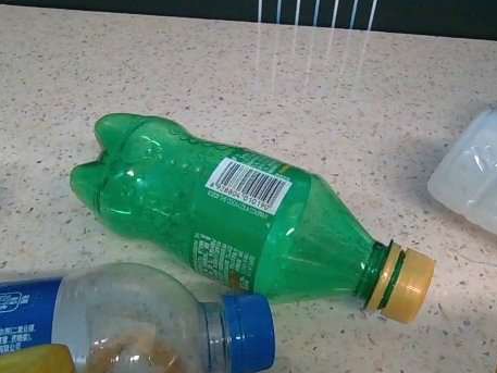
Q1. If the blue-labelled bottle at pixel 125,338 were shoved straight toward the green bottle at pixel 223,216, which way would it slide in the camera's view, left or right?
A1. Right.

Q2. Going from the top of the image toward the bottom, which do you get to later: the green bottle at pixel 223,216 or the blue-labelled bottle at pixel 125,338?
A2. The blue-labelled bottle.

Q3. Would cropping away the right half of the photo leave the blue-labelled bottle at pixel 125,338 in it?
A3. Yes.

